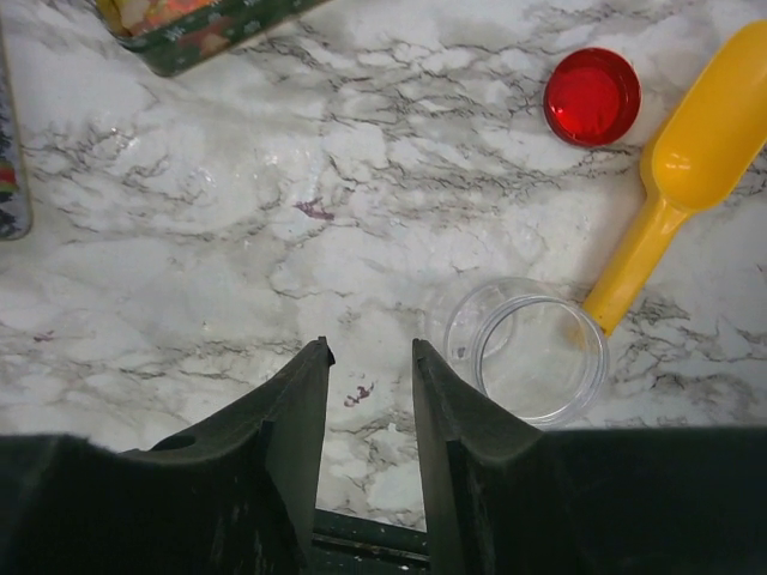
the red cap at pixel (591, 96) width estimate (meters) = 0.066
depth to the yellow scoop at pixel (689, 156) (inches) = 11.6
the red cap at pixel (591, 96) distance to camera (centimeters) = 32.3
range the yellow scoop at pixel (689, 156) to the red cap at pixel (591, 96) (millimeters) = 76
